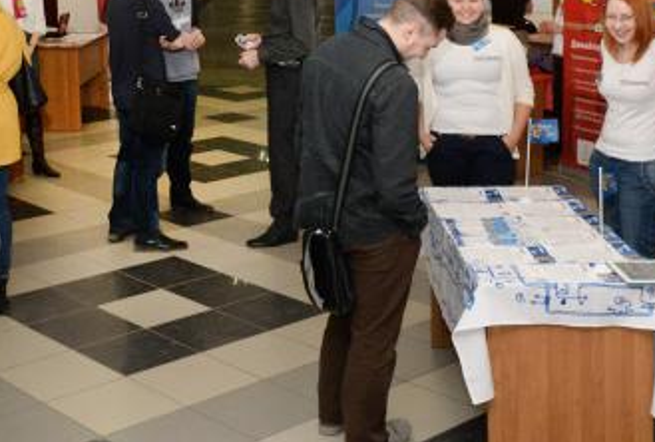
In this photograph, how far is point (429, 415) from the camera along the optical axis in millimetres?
4362

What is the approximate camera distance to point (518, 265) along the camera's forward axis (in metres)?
3.78

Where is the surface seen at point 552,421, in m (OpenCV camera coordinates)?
(0.71, 0.63, 3.79)

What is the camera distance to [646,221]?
183 inches

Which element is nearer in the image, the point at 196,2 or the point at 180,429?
the point at 180,429

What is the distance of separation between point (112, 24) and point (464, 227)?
2.66m

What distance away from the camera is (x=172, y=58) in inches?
252

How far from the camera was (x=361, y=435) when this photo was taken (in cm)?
393

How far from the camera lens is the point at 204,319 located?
5430mm

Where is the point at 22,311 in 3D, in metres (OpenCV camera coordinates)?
(-1.42, 0.42, 5.55)

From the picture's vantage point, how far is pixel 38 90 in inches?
306

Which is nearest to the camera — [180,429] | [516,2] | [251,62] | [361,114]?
[361,114]

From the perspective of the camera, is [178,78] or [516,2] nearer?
[178,78]

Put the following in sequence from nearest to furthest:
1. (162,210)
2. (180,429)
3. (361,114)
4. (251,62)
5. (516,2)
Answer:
(361,114) < (180,429) < (251,62) < (162,210) < (516,2)

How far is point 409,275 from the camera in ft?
12.5

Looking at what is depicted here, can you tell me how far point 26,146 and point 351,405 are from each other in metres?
5.94

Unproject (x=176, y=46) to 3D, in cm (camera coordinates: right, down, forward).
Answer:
(-80, -92, 628)

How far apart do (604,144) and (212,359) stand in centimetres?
181

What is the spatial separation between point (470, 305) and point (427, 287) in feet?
7.15

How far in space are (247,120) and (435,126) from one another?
570 centimetres

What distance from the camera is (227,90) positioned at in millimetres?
12198

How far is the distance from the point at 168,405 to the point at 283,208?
7.47ft

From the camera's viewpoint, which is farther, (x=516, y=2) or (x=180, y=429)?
(x=516, y=2)
